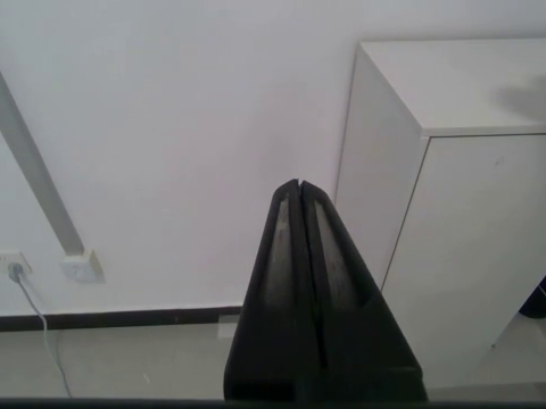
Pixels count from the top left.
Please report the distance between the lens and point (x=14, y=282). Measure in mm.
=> 917 mm
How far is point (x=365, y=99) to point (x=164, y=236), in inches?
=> 20.9 in
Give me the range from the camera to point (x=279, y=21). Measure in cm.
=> 56.6 cm
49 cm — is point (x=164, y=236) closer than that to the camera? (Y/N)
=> N
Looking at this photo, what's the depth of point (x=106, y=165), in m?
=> 0.708 m
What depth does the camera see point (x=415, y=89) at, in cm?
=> 43.7 cm
